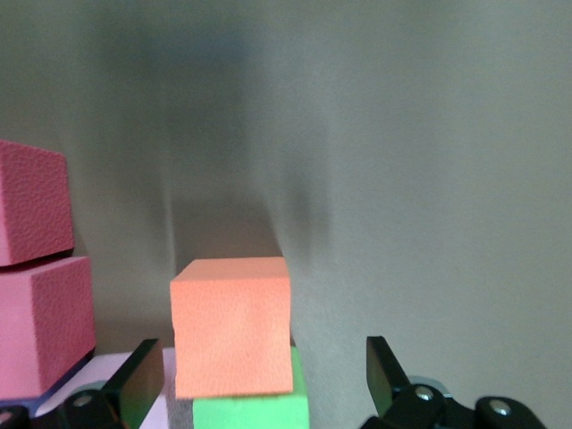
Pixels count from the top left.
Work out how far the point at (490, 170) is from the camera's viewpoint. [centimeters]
About 24.6 cm.
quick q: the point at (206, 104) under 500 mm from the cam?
Yes.
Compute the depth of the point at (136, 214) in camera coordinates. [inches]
About 8.9 in.
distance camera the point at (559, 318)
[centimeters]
About 25.5 cm.
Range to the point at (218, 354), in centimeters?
About 16.1 cm.
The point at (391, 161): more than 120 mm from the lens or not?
Yes.
